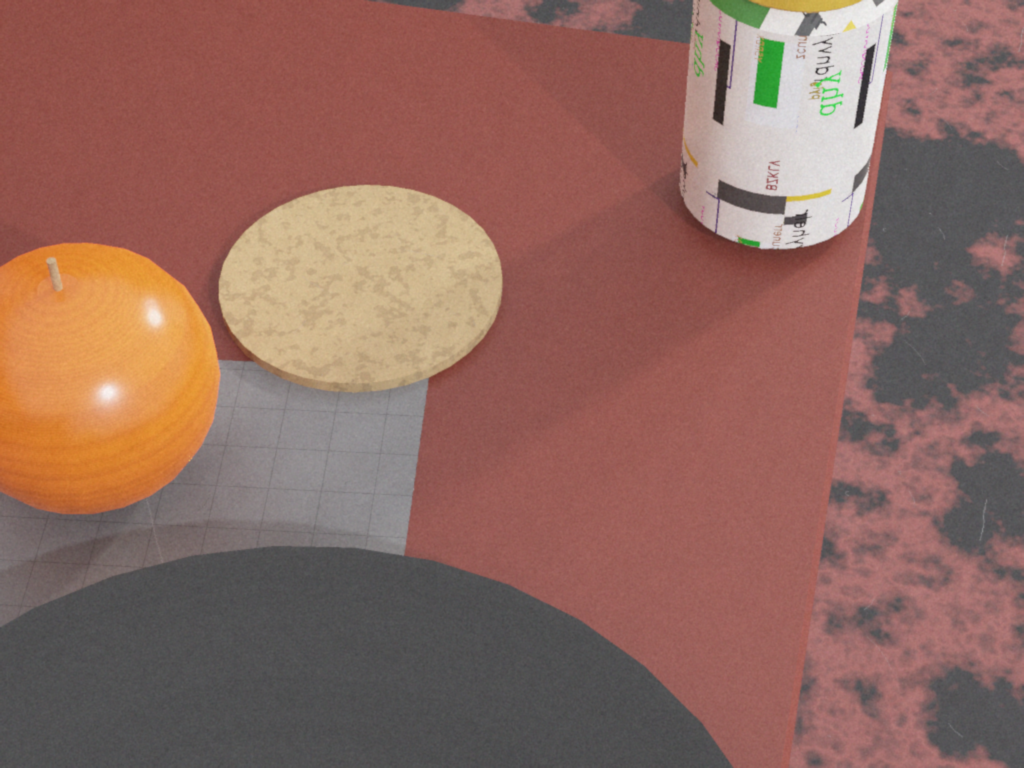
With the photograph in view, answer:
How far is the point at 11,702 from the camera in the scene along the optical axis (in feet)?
1.60

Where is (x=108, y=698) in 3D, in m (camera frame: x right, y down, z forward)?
(-0.104, 0.081, 0.493)

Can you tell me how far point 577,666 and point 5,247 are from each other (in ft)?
0.85

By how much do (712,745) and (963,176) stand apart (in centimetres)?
127.9

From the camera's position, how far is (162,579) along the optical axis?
0.51 m

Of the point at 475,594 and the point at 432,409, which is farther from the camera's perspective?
the point at 432,409

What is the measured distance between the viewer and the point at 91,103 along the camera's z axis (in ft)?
2.22

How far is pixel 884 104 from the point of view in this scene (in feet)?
2.21

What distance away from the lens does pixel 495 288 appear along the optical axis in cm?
60.6

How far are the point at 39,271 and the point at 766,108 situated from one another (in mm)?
220

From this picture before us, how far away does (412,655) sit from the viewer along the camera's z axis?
0.50 metres

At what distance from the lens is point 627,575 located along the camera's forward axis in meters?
0.54

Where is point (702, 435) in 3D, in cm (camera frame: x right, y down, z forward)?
(5.7, 1.5, 57.0)

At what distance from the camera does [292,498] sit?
553mm

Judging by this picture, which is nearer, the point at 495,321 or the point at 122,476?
the point at 122,476

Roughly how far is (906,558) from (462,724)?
0.95 metres
